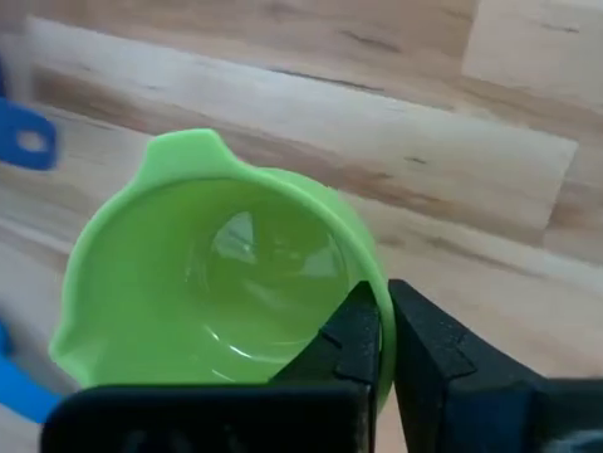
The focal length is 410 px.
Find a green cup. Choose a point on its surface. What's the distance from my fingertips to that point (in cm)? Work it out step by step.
Where the fingertips would meet: at (385, 297), depth ≈ 10.9 cm
Green cup: at (221, 257), depth ≈ 14.1 cm
Forward = object depth − fingertip depth = 14.1 − 10.9 = 3.2 cm
Right of the fingertips ≈ -5.4 cm
Down from the fingertips ≈ -0.8 cm
Straight-line distance = √(forward² + right² + down²) = √(3.2² + (-5.4)² + (-0.8)²) = 6.3 cm
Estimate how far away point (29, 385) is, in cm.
27.1
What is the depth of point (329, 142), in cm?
18.2
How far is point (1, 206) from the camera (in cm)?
26.0
